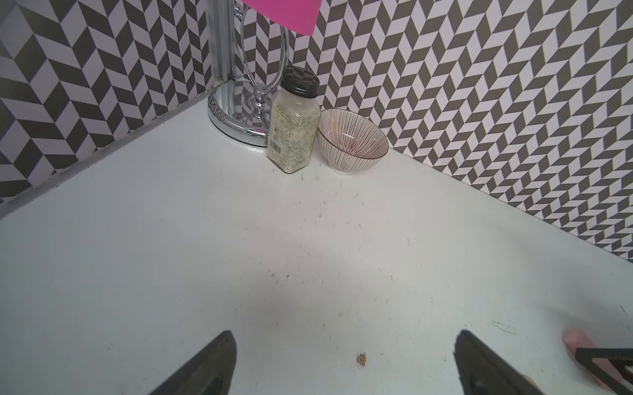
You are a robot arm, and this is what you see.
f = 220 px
Seen from the camera, to align the gripper with the spice jar, should I move the spice jar left or right? right
Turned upside down, would this picture show the spice jar on the gripper's right? yes
